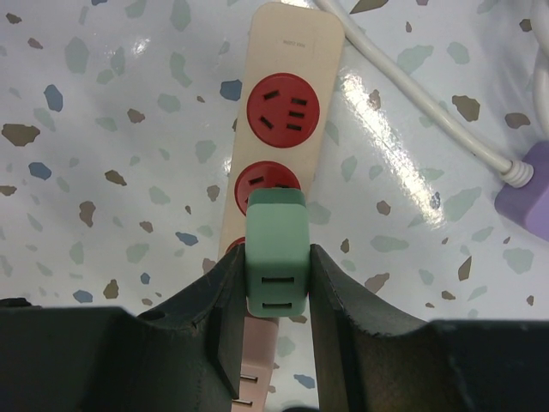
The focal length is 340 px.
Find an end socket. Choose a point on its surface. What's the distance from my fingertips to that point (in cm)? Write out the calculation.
Where the fingertips would meet: pixel (278, 251), depth ~ 14.9 cm
End socket: pixel (284, 112), depth ~ 16.9 cm
Forward = object depth - fingertip depth = 16.9 - 14.9 = 2.0 cm
Right of the fingertips ~ 0.3 cm
Down from the fingertips ~ -6.7 cm
Straight-line distance = sqrt(forward**2 + right**2 + down**2) = sqrt(2.0**2 + 0.3**2 + (-6.7)**2) = 7.0 cm
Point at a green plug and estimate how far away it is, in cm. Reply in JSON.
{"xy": [275, 224], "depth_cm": 13.8}
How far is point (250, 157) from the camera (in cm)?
18.1
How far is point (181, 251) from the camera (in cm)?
23.8
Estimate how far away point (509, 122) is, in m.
0.189
